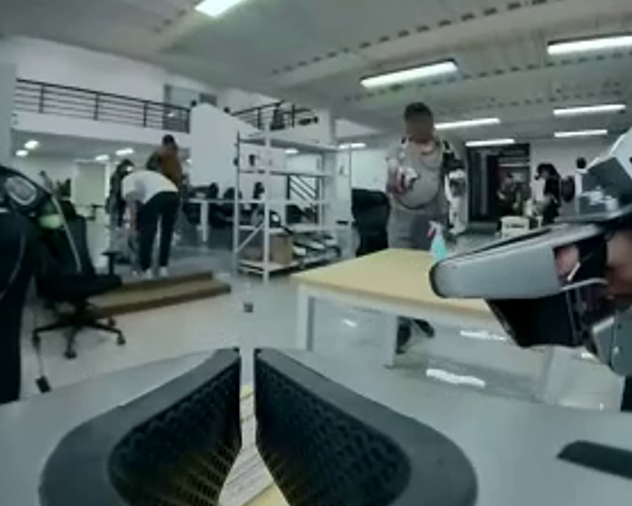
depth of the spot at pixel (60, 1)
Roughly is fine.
roughly 2.0 m
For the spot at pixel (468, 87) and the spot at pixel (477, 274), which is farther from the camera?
the spot at pixel (468, 87)
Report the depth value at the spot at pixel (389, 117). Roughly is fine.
roughly 5.4 m
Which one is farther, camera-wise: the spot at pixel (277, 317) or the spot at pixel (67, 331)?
the spot at pixel (277, 317)
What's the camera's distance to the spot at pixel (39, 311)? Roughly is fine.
roughly 2.2 m
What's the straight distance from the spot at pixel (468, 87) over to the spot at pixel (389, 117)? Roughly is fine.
roughly 1.3 m
